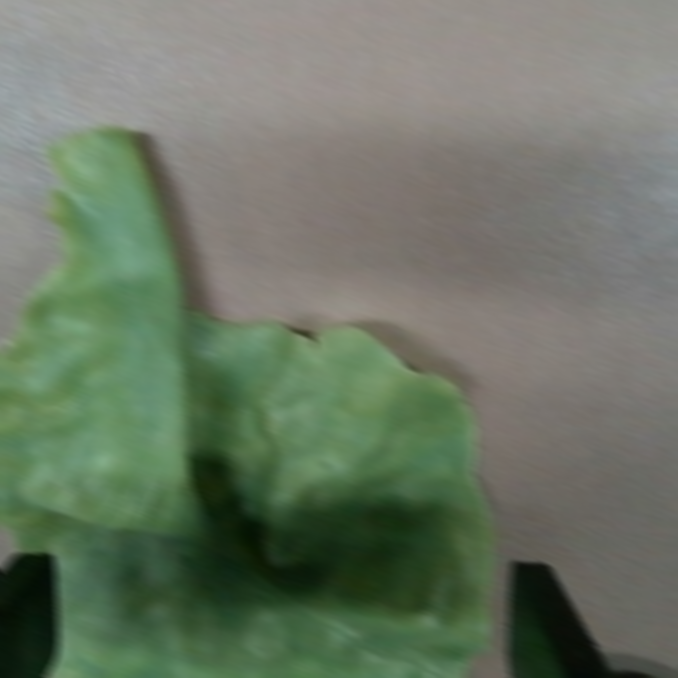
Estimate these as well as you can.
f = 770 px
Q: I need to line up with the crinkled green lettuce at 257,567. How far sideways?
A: left 0.6 centimetres
